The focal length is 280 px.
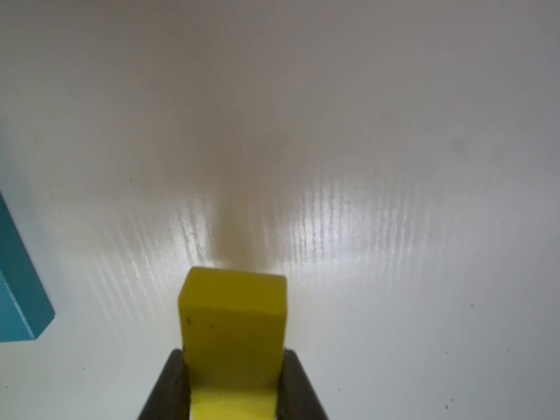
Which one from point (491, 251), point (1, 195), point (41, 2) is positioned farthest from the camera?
point (491, 251)

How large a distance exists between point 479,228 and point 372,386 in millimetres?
91

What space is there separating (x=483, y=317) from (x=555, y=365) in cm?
4.9

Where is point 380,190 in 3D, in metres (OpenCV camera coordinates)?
(0.036, -0.007, 0.112)

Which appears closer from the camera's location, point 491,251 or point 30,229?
point 30,229

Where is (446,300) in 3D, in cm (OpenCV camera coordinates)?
(7.0, 3.6, 13.5)

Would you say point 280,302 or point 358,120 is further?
point 358,120

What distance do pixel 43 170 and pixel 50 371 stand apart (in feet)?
0.365

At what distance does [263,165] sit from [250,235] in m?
0.029

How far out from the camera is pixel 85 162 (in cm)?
9.5

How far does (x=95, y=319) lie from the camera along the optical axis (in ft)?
0.411

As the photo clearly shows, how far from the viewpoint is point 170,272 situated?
0.119m

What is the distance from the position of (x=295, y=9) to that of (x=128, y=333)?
0.147 m

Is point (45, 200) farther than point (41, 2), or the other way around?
point (45, 200)

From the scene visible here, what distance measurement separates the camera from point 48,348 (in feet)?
0.425

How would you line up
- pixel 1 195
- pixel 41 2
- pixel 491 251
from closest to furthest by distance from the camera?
1. pixel 41 2
2. pixel 1 195
3. pixel 491 251

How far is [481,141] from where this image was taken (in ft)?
0.352

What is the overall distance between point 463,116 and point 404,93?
0.85 inches

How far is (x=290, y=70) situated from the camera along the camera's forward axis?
0.091 metres

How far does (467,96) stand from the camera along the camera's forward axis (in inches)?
3.96

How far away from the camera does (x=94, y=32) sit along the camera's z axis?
79 millimetres

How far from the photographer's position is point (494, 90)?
0.101 m

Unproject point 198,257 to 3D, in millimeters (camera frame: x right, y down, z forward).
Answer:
(-36, 19, 118)
